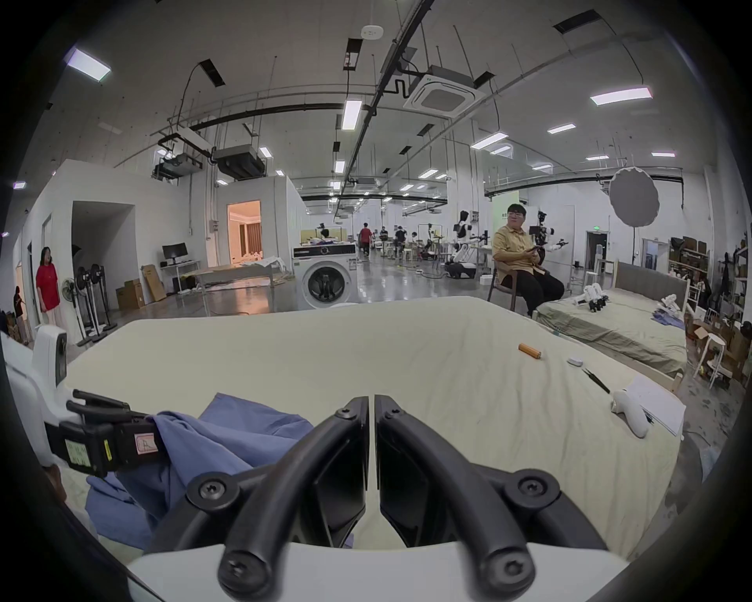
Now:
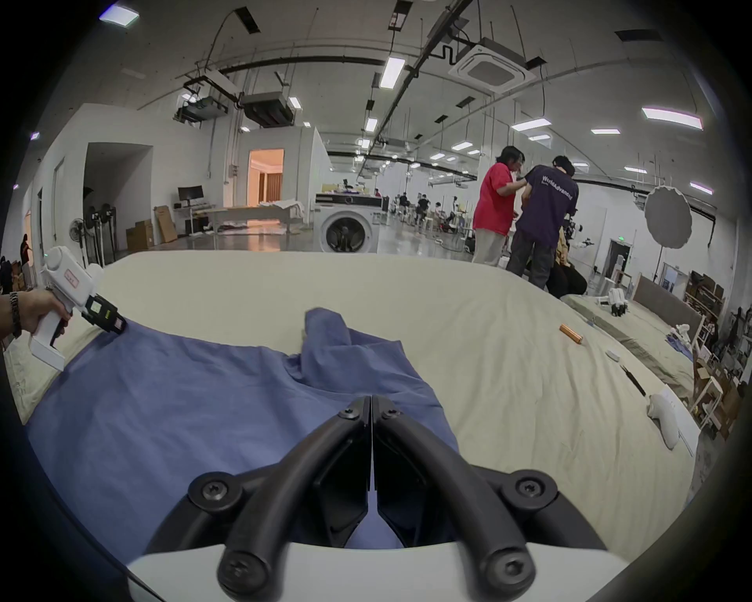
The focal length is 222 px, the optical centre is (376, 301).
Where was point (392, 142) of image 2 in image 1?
[362, 180]
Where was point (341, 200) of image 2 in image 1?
[317, 251]
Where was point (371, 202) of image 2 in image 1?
[346, 250]
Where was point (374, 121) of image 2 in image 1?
[342, 163]
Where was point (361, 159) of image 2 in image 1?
[335, 200]
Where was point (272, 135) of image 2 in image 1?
[246, 187]
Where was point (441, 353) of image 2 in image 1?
[398, 391]
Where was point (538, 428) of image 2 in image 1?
[477, 440]
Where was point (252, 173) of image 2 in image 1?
[231, 226]
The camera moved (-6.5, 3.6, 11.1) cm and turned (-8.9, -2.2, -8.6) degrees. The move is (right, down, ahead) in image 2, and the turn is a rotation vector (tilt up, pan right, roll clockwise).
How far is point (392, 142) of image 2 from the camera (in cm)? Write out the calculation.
Same point in image 1: (362, 180)
Lens distortion: too large to triangulate
Depth ≈ 688.2 cm
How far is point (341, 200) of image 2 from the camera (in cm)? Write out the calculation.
Same point in image 1: (317, 251)
Lens distortion: too large to triangulate
Depth ≈ 176.0 cm
